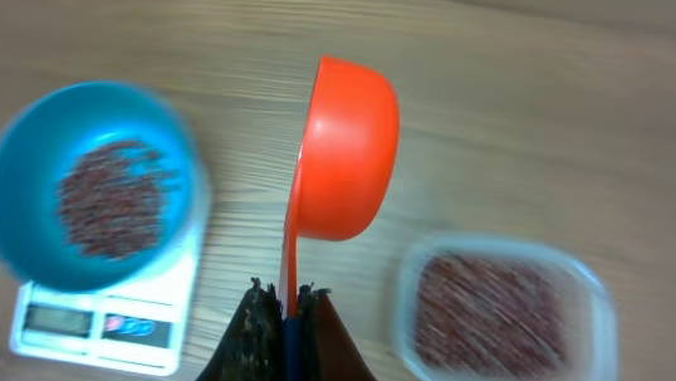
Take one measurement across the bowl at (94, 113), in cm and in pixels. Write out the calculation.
True size: about 16.6 cm
Opposite edges: (87, 83), (87, 291)
Size in pixels = 291 - 83 = 208 px
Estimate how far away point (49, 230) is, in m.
0.355
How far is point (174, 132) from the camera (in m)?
0.361
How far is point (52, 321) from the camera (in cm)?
36.7
